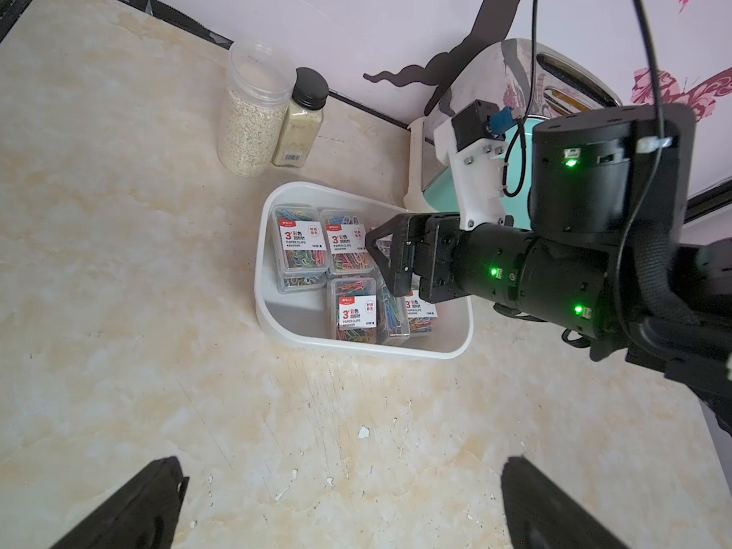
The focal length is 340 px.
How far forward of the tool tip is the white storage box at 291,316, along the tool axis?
about 253 mm

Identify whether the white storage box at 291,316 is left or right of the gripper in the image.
left

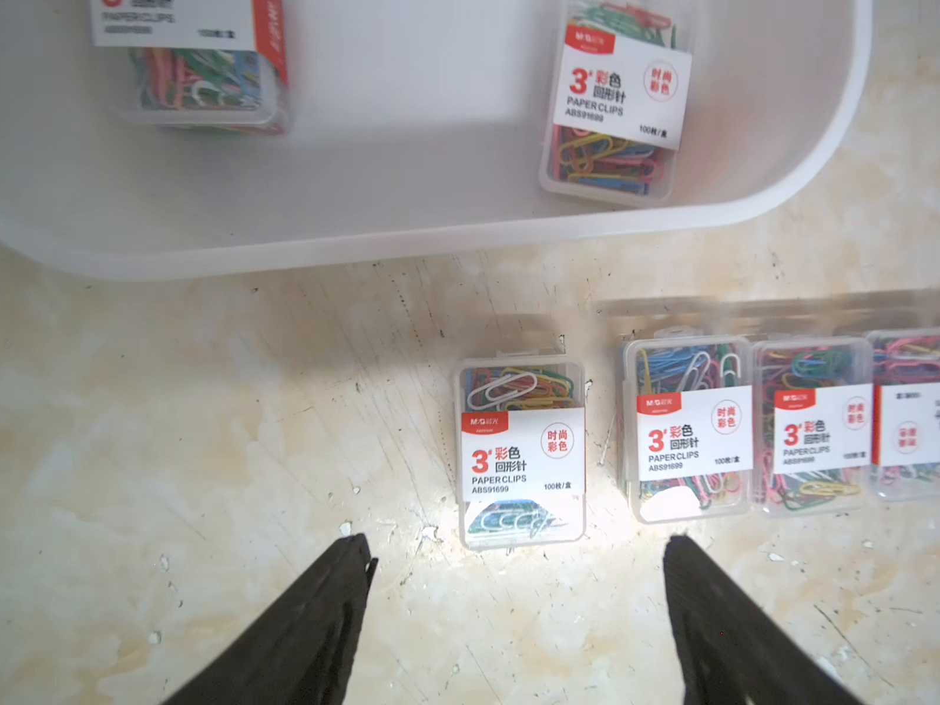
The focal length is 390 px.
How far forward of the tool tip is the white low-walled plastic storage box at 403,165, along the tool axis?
about 108 mm

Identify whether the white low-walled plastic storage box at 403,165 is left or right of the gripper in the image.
left

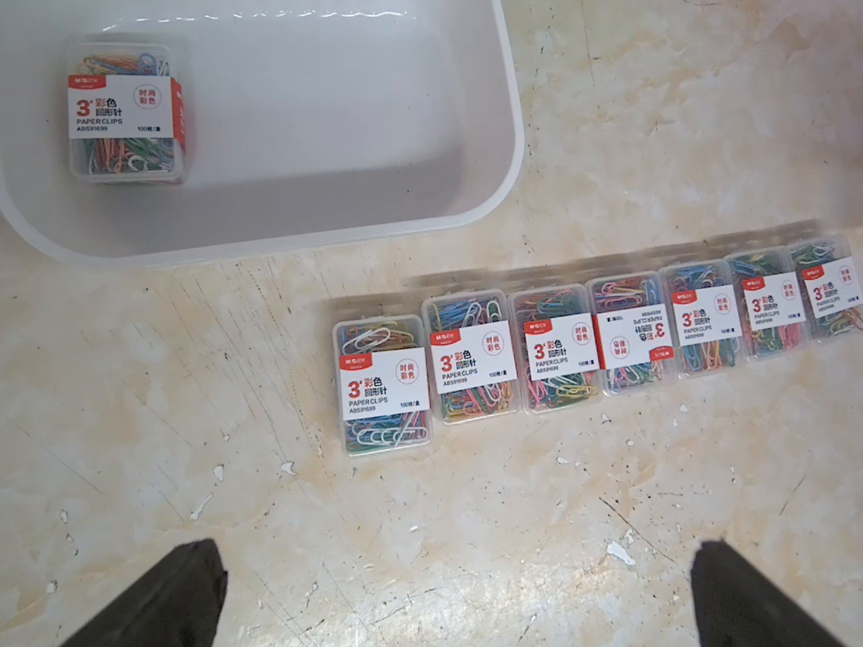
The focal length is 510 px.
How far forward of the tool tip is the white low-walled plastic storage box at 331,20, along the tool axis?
about 290 mm

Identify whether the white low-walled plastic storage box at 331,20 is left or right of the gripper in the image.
left

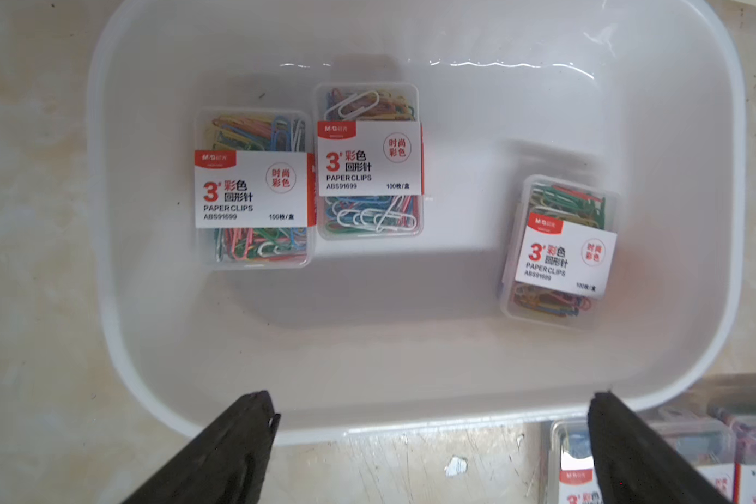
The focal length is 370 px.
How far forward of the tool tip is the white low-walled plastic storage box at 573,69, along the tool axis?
about 145 mm

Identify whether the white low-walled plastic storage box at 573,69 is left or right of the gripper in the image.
right

